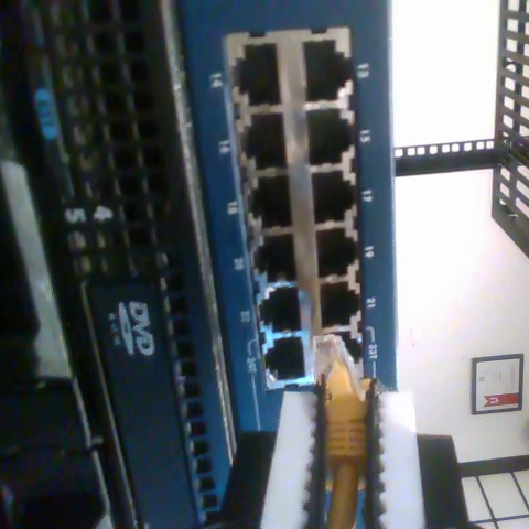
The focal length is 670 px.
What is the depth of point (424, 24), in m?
2.222
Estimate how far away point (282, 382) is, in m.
0.174
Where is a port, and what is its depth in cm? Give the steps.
Position in the image: (335, 193)
Edge pixels: (332, 172), (336, 219)
Size in the image = sqrt((336 - 332)^2 + (219 - 172)^2) = 47 px
True size: about 1.1 cm
Distance from the camera = focal length * true size / size in the image = 670 * 1.1 / 47 = 15.7 cm
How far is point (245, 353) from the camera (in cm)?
16.9
